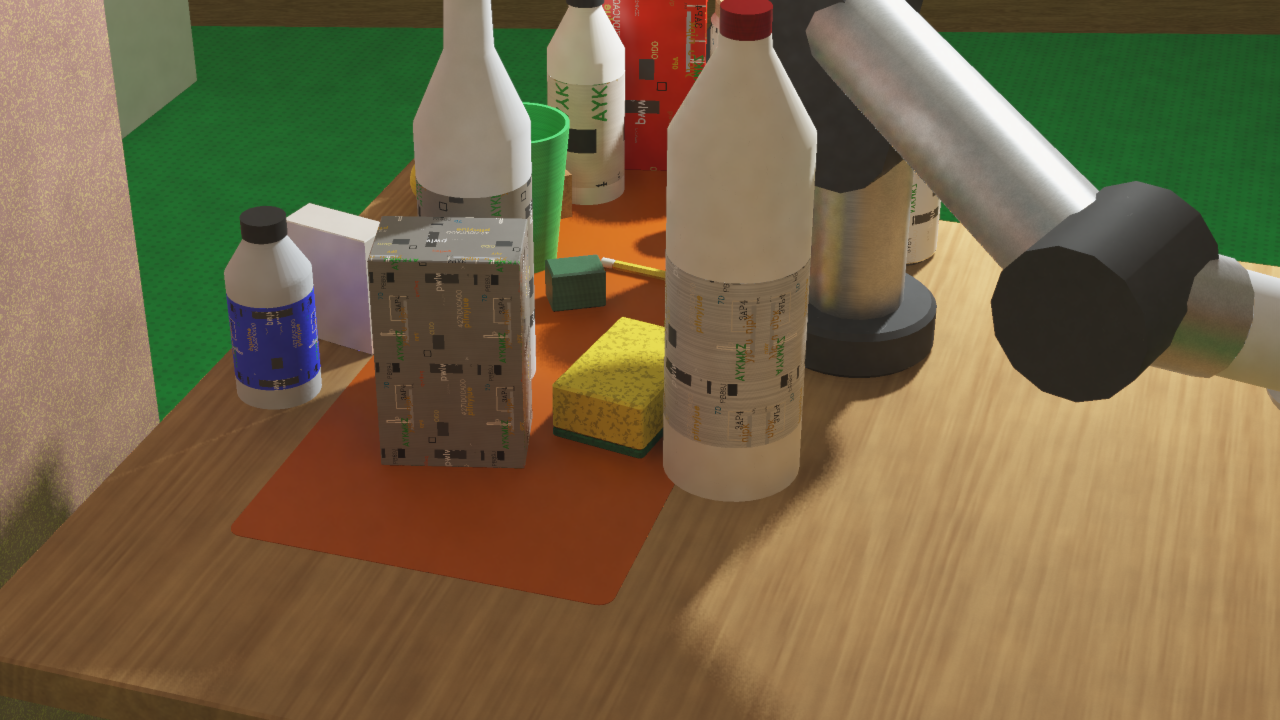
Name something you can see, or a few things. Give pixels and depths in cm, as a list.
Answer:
- box (451, 341): 126.4 cm

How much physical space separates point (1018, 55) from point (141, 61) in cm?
176.3

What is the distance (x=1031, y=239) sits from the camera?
109.4 centimetres

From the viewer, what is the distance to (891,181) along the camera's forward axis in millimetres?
1362

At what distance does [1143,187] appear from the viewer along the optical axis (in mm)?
1096

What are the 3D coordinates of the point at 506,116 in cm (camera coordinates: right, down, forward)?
(-8.5, -15.5, 129.9)

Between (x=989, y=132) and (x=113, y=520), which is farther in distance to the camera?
(x=113, y=520)

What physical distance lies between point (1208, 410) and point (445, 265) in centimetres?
52.9

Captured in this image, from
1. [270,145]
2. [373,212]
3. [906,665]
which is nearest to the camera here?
[906,665]

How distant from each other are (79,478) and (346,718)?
84.0 cm

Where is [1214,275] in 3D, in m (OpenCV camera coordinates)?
(0.303, -0.045, 1.078)

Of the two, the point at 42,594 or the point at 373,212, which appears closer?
the point at 42,594

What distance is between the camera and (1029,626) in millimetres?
1173

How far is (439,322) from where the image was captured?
4.127 ft

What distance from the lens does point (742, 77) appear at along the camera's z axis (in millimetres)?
1160

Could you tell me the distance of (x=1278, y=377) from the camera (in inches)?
43.64

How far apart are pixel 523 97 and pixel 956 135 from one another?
290.7 centimetres

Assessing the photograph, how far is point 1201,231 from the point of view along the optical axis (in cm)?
108.4
